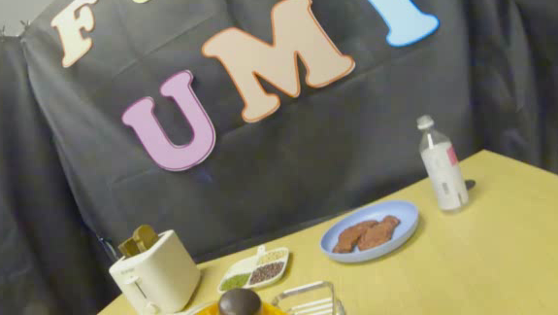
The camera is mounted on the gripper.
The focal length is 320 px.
With the spot at column 421, row 193 as zero, what's the depth of the spot at column 87, row 111?
Answer: 32.4 centimeters
What's the depth to the spot at column 277, row 84?
Answer: 87.6 centimeters
Checking: how far is the spot at column 135, row 212 from my camera right now?
Answer: 101.2 centimeters
Depth ordering question: the spot at column 192, row 232 in front of the spot at column 410, row 60 relative to the camera? Return a boolean.
Answer: False
